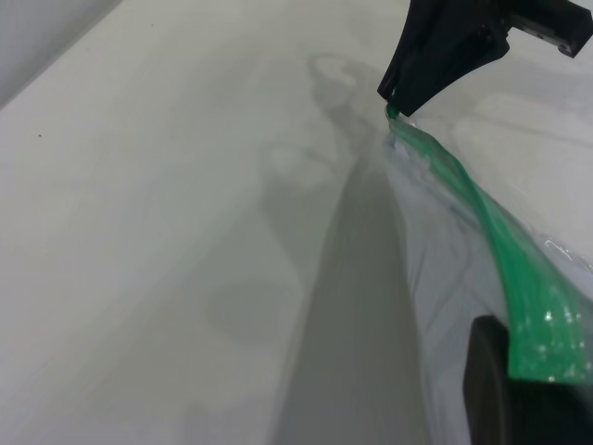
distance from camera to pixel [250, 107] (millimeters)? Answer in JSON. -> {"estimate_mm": 458}
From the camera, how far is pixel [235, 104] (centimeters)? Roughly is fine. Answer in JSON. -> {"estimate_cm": 46}
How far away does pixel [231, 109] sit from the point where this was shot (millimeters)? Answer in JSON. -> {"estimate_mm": 452}
